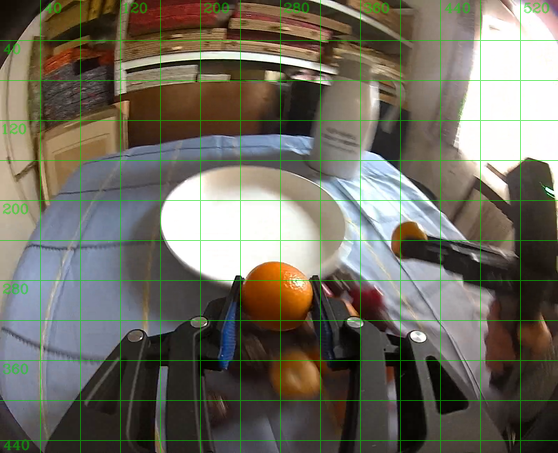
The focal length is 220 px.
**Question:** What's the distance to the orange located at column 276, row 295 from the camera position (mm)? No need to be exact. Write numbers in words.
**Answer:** ninety-four millimetres

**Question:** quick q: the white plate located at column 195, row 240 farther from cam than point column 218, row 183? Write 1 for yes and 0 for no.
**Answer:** 0

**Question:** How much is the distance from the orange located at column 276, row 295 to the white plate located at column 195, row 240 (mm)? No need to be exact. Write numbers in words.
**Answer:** two hundred millimetres

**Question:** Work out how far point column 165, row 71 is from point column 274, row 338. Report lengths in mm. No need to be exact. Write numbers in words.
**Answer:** one thousand two hundred forty-seven millimetres

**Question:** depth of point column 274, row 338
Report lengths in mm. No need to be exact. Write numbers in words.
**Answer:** one hundred seventy-nine millimetres

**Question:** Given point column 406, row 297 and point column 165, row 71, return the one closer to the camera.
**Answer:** point column 406, row 297

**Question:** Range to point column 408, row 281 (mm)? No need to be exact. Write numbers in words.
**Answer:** two hundred sixty-five millimetres

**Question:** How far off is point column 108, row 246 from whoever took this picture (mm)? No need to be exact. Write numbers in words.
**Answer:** two hundred thirty-eight millimetres

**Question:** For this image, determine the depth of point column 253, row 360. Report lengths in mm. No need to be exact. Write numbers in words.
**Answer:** one hundred fifty-seven millimetres

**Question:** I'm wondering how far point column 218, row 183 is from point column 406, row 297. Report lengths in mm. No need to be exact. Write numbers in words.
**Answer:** three hundred forty-two millimetres

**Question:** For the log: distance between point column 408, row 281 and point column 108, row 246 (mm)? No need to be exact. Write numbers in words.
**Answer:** four hundred thirty-eight millimetres

